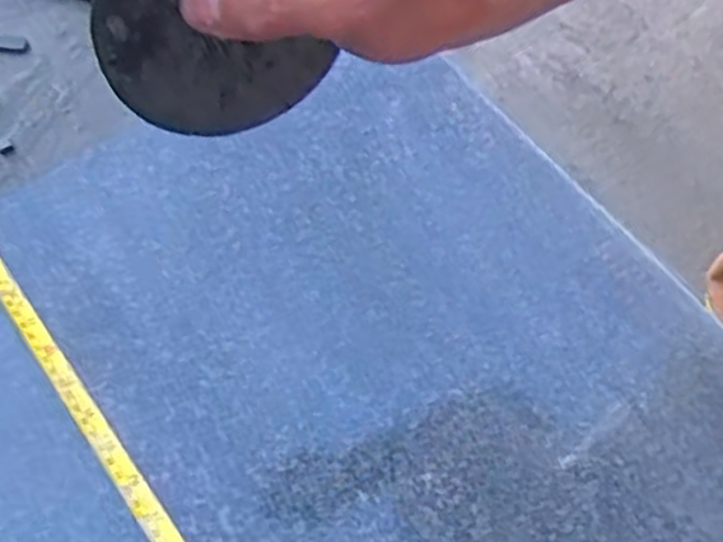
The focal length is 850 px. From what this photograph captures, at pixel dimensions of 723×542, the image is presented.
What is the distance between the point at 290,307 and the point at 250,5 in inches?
15.56

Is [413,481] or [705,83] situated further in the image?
[705,83]

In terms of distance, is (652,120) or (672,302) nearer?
(672,302)

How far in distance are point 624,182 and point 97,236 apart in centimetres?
63.6

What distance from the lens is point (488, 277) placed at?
2.186 ft

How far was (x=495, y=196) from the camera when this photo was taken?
70.1 cm

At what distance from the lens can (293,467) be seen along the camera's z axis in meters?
0.585

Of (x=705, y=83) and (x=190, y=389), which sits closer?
(x=190, y=389)

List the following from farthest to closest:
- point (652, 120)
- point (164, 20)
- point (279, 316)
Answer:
1. point (652, 120)
2. point (279, 316)
3. point (164, 20)

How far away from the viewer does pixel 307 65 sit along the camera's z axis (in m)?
0.318

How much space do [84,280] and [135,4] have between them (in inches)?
16.02

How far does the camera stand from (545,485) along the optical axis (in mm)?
591

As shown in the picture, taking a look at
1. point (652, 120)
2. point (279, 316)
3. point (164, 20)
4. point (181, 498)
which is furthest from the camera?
point (652, 120)

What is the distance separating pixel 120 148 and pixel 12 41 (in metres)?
0.479

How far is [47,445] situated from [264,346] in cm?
16.6

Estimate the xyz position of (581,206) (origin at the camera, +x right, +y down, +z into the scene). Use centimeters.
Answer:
(17.9, -5.2, 69.9)

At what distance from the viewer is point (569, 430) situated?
0.611 metres

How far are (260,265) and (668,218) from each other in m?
0.552

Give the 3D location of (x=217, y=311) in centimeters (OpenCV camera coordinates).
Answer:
(-10.9, 3.0, 63.8)

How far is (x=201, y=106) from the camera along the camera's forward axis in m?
0.309

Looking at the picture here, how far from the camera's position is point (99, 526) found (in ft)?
1.833

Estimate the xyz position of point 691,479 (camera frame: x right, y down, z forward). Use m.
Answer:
(0.230, 0.145, 0.600)

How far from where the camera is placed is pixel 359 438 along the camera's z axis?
0.599 meters
